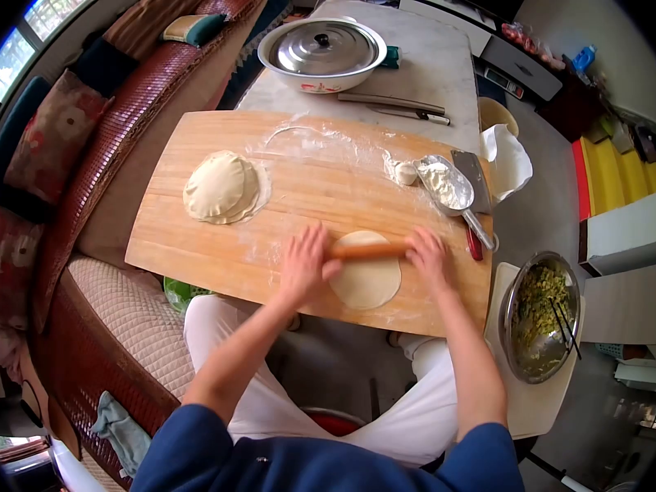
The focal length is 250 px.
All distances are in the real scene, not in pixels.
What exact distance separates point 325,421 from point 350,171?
57.1cm

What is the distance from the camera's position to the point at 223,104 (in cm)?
102.6

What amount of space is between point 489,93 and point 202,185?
180.5 cm

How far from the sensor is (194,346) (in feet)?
1.43

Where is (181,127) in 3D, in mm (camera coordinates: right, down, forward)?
(-449, -371, 619)

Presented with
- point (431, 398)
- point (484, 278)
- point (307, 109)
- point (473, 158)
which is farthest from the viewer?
point (307, 109)

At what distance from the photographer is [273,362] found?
900 mm

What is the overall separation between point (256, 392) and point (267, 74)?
35.75 inches

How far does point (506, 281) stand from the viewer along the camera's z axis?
21.50 inches

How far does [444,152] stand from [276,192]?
450 millimetres

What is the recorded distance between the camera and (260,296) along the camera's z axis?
1.650 feet

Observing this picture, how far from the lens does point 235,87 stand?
1.07 meters

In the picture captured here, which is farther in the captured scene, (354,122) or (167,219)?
(354,122)

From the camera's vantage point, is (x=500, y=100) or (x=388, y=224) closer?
(x=388, y=224)

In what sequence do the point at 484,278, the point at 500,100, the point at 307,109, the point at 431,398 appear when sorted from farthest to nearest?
the point at 500,100 > the point at 307,109 > the point at 484,278 > the point at 431,398

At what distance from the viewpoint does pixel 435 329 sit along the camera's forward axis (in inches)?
19.38

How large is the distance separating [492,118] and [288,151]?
3.051ft

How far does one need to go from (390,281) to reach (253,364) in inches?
12.43

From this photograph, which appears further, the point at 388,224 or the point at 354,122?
the point at 354,122

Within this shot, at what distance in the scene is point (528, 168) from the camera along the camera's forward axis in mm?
604

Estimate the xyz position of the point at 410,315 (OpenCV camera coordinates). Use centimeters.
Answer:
(17.7, 14.8, 50.5)

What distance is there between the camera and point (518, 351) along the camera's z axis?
0.51 metres

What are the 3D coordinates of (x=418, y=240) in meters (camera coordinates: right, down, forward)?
(0.187, -0.013, 0.500)
